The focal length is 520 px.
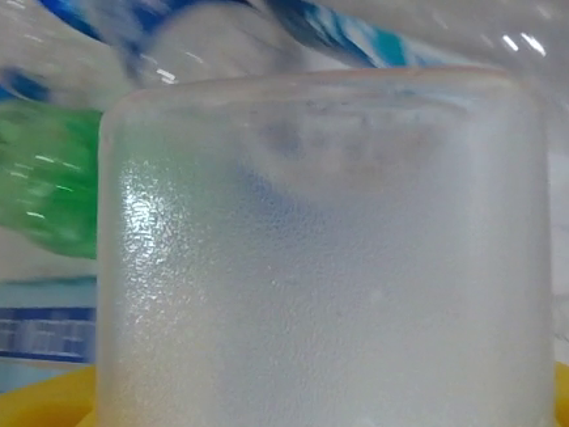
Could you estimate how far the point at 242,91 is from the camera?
0.198ft

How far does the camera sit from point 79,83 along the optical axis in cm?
28.4

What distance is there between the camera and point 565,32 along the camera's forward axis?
14.7 cm

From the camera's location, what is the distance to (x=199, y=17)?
16.9 centimetres

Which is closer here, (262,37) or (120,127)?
(120,127)

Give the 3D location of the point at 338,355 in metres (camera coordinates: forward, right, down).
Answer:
(0.056, 0.006, 0.015)

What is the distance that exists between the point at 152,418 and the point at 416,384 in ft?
0.094

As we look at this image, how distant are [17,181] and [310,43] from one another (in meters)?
0.129

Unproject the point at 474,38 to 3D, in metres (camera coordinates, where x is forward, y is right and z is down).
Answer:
(0.165, 0.064, -0.058)

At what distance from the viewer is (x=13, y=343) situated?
0.179 m

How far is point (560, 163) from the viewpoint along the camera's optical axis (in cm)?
14.1

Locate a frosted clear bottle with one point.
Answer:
(321, 278)

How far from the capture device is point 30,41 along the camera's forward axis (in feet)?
1.172

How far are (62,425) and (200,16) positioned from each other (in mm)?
136

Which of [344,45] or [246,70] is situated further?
[246,70]

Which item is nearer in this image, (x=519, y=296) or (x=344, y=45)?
(x=519, y=296)

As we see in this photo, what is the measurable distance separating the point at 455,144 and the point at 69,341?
141 mm

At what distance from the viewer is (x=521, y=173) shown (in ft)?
0.188
